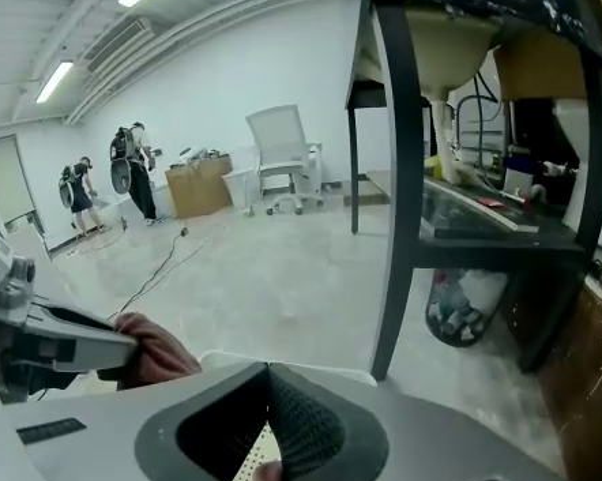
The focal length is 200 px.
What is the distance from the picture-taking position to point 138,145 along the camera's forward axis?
2.131m

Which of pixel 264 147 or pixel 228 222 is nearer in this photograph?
pixel 264 147

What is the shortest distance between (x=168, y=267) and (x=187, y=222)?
1215mm

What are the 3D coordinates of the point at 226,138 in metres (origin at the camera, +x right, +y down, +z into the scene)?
(-1.044, -1.529, 2.787)

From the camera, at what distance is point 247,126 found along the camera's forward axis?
2.688m

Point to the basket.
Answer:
(248, 466)

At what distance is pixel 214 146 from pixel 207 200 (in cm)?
106.7

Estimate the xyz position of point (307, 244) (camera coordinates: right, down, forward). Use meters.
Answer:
(0.037, 0.023, 1.226)

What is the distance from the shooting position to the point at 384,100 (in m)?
0.993

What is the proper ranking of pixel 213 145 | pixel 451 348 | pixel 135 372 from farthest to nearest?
pixel 213 145 > pixel 451 348 > pixel 135 372

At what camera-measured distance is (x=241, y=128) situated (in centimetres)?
271.3

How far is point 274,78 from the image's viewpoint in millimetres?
2383

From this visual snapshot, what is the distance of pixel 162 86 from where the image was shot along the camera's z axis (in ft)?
8.241

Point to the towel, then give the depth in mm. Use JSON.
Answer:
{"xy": [154, 352], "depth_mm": 135}

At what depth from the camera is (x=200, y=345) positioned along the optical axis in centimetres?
57.0

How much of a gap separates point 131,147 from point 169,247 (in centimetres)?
176.0

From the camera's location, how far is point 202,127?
2755mm

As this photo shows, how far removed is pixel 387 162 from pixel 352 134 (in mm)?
1823

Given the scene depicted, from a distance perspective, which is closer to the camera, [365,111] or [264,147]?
[264,147]
